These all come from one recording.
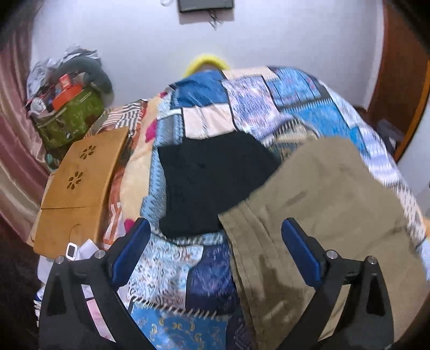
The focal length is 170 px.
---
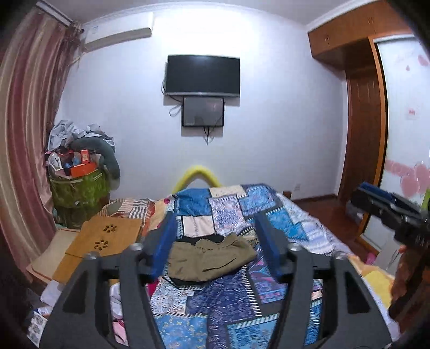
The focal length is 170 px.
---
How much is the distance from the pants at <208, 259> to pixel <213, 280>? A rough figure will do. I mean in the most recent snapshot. Best guess: 0.08m.
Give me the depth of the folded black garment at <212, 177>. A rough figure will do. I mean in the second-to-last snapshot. Somewhere near 0.36m.
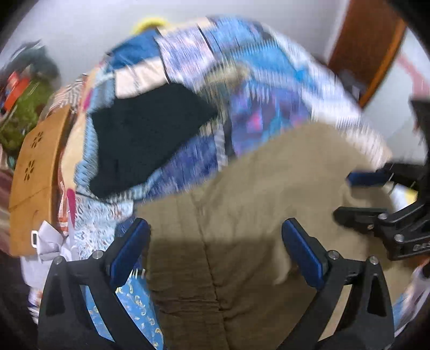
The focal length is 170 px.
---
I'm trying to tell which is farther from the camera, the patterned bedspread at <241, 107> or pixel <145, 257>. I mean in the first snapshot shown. The patterned bedspread at <241, 107> sits farther back.
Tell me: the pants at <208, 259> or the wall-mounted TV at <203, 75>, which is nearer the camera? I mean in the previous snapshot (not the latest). The pants are nearer the lens.
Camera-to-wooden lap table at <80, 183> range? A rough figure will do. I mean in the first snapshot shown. Maybe 0.39m.
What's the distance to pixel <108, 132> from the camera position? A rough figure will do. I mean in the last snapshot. Estimated at 0.30m.
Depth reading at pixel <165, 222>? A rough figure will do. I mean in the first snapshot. Somewhere near 0.27m.
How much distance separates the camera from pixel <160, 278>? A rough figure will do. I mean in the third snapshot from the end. Roughly 0.22m from the viewpoint.
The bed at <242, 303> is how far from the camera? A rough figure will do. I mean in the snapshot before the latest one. 0.30m from the camera.
